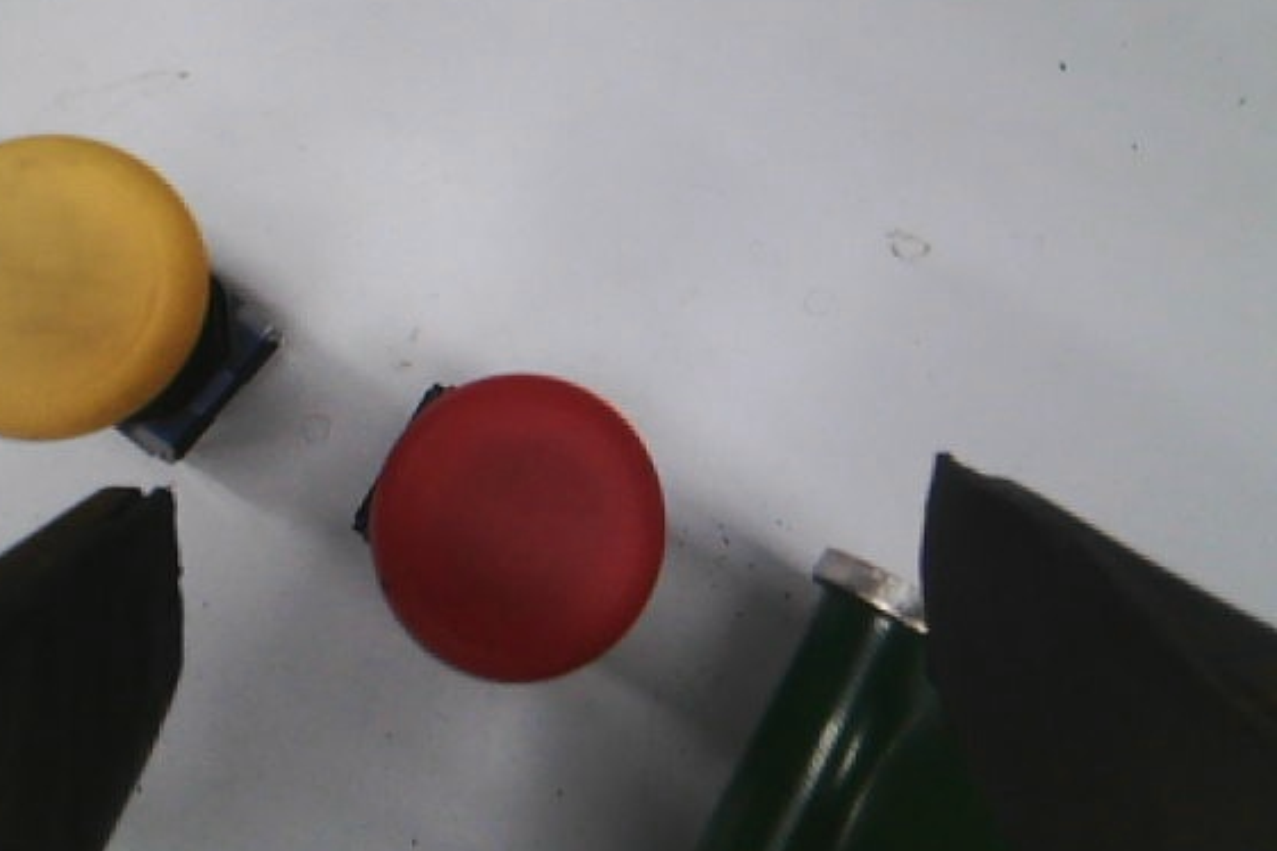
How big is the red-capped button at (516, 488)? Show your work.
Physical span ~ 3.8 cm
Edge pixels: (516, 376), (516, 679)
Span in pixels = 679 - 376 = 303 px
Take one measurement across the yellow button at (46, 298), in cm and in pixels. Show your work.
Physical span ~ 3.8 cm
Edge pixels: (46, 137), (46, 438)
Span in pixels = 438 - 137 = 301 px
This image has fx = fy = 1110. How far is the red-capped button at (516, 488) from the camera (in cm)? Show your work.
Distance from the camera = focal length * physical span / span in pixels = 1110 * 3.8 / 303 = 13.9 cm
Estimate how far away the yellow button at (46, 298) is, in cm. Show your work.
Distance from the camera = focal length * physical span / span in pixels = 1110 * 3.8 / 301 = 14.0 cm
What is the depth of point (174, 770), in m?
0.203
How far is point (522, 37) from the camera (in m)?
0.233
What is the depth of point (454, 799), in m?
0.208
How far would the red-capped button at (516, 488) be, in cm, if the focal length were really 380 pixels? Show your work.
Distance from the camera = focal length * physical span / span in pixels = 380 * 3.8 / 303 = 4.8 cm
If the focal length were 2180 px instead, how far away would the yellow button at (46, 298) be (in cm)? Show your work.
Distance from the camera = focal length * physical span / span in pixels = 2180 * 3.8 / 301 = 27.5 cm
